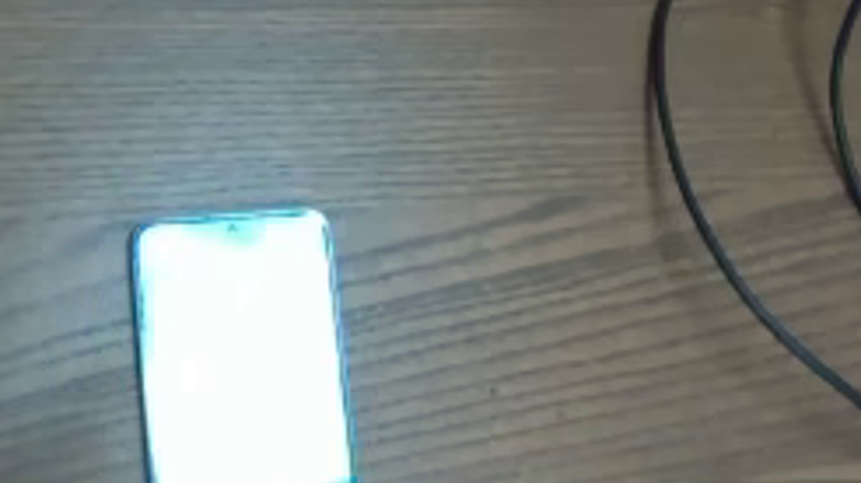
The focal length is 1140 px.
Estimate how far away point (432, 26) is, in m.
0.477
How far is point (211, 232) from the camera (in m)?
0.426
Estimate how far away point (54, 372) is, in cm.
41.0
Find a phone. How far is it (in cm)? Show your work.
Location: (239, 330)
Edges: (149, 448), (347, 430)
Apparent size = sqrt((347 - 149)**2 + (448 - 430)**2) = 199 px
Physical size ~ 7.3 cm
Depth = focal length * physical size / apparent size = 1140 * 7.3 / 199 = 41.8 cm
